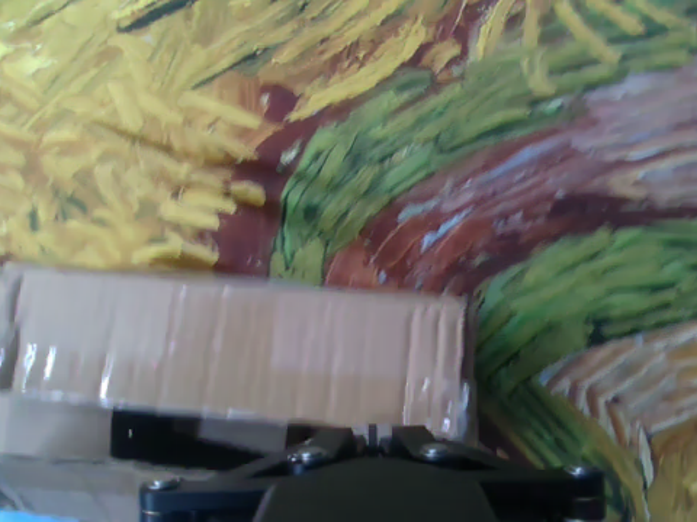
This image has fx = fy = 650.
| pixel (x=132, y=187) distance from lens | 442 mm. |
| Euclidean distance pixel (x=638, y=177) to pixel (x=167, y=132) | 301 mm. |
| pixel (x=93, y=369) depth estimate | 293 mm. |
